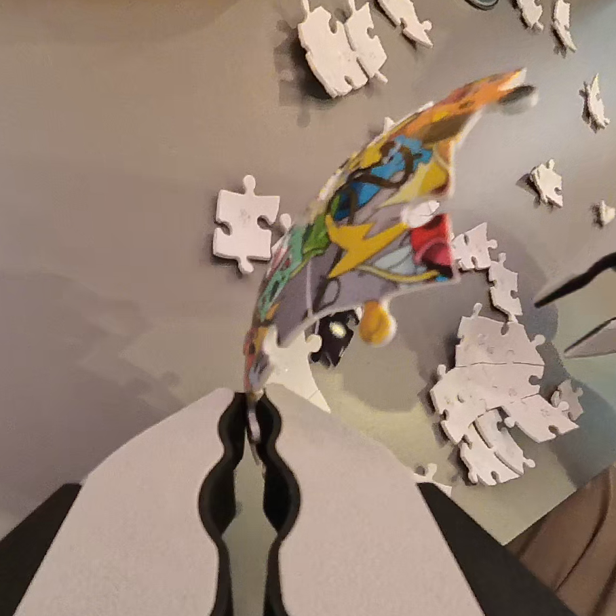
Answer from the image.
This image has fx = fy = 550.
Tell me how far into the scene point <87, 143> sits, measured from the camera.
approx. 7.4 inches
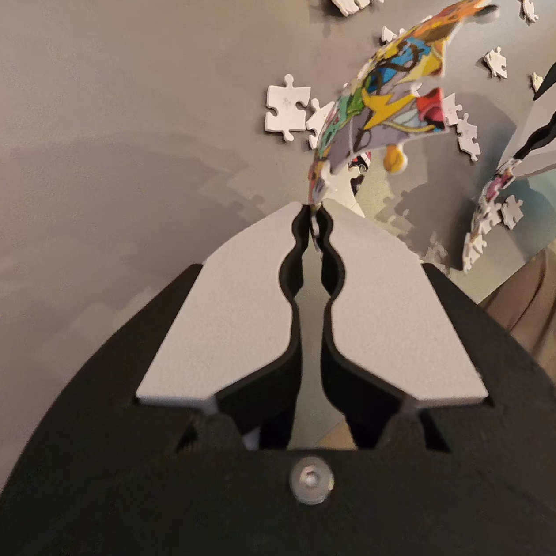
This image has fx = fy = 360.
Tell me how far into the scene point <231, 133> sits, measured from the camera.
approx. 7.0 inches
